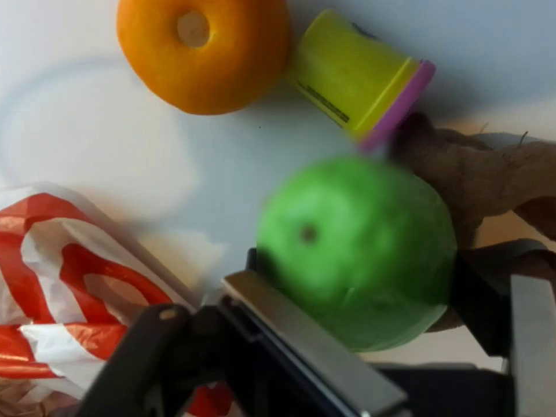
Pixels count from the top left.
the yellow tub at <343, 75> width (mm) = 38
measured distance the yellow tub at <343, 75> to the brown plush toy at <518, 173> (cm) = 8.2
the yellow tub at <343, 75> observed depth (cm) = 18.4
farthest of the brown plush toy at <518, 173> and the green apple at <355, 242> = brown plush toy
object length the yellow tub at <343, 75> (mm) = 57
